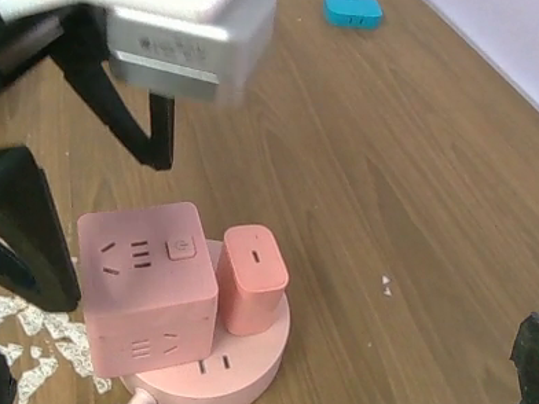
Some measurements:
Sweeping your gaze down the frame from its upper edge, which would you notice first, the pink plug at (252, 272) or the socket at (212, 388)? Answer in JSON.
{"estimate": "the pink plug"}
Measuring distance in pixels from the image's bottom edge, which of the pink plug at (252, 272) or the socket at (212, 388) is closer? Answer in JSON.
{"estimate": "the socket"}
